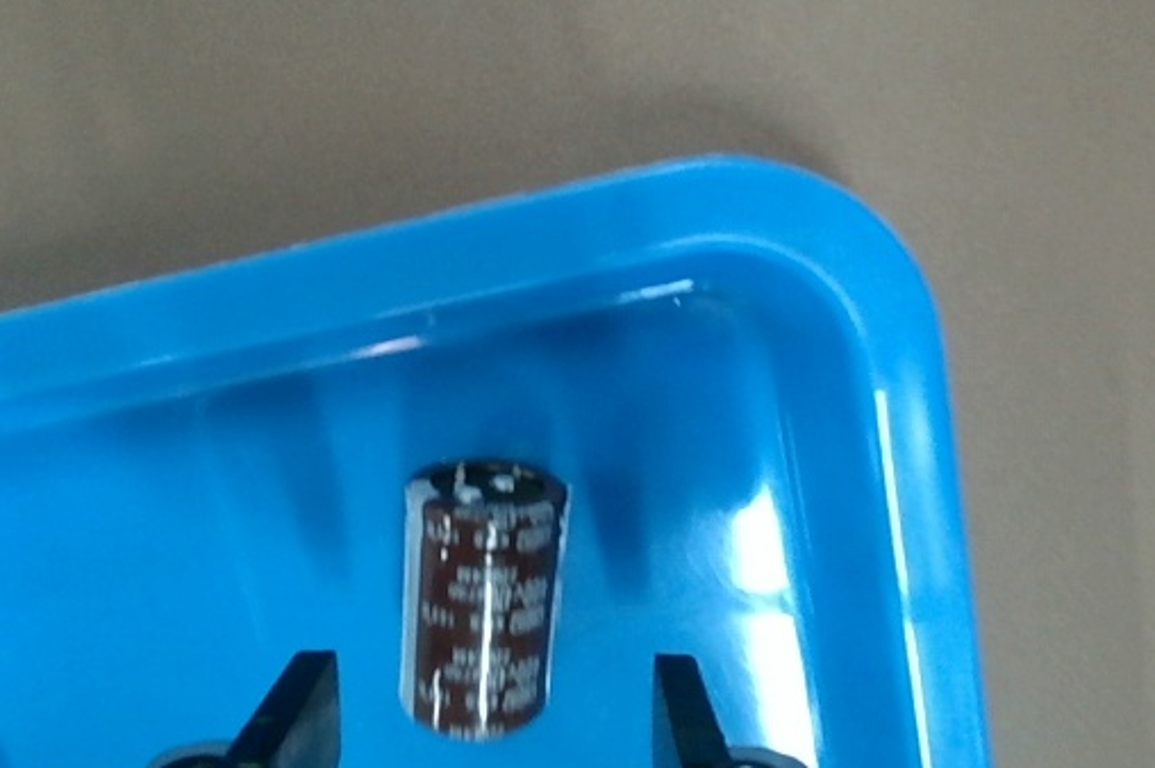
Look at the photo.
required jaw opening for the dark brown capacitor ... 3 cm.
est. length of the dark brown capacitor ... 5 cm.
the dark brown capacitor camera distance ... 16 cm.
